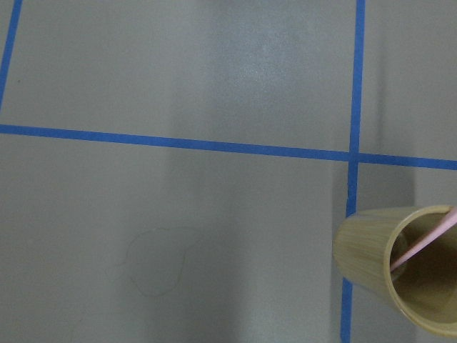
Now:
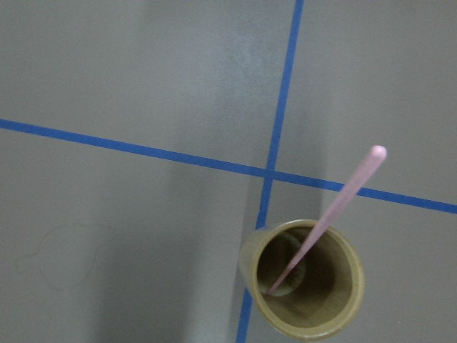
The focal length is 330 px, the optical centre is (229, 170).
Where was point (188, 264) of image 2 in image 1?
[280, 259]
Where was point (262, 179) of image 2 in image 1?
[346, 162]
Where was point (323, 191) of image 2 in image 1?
[415, 170]
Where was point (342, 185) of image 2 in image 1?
[435, 161]
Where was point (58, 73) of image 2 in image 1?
[119, 76]
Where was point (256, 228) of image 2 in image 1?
[347, 215]
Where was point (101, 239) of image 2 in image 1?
[187, 241]
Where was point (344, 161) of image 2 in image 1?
[434, 134]
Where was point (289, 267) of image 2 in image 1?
[404, 258]
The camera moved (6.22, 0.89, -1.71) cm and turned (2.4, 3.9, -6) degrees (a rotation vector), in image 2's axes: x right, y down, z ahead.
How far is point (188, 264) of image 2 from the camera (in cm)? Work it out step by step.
Same point in image 1: (280, 259)
Lens distortion: small
Without the rotation = (280, 259) rotated by (-2.4, -3.9, 6) degrees = (247, 277)
Disparity in x = 247 - 188 = 59 px
Pixels from centre = 247 - 229 = 18 px
Depth = (focal length · move right - pixels from centre · move ahead) / disparity = (330 · 6.22 - 18 · (-1.71)) / 59 = (2052.6 - (-30.78)) / 59 = 2083.38 / 59 = 35.3 cm
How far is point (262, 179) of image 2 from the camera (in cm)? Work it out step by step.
Same point in image 1: (346, 162)
Lens distortion: small
Without the rotation = (346, 162) rotated by (-2.4, -3.9, 6) degrees = (321, 187)
Disparity in x = 321 - 262 = 59 px
Pixels from centre = 321 - 229 = 92 px
Depth = (focal length · move right - pixels from centre · move ahead) / disparity = (330 · 6.22 - 92 · (-1.71)) / 59 = (2052.6 - (-157.32)) / 59 = 2209.92 / 59 = 37.5 cm
